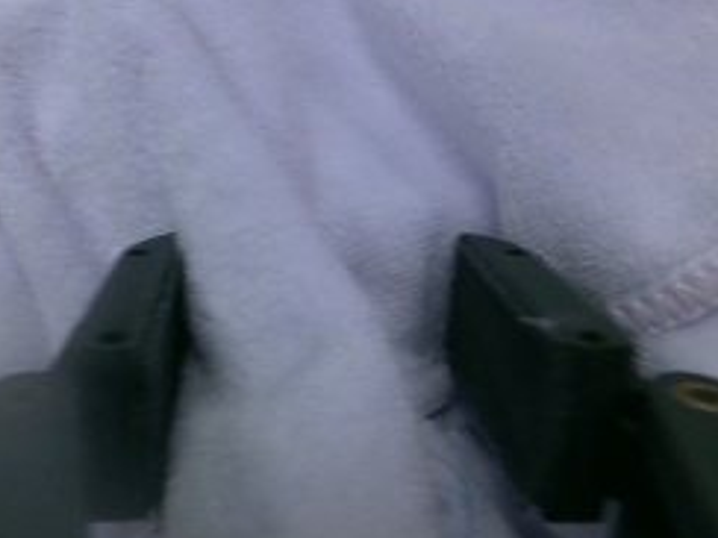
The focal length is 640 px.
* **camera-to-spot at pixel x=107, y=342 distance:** 70 mm
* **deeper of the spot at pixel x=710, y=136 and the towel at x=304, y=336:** The spot at pixel x=710, y=136
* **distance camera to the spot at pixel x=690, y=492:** 62 mm
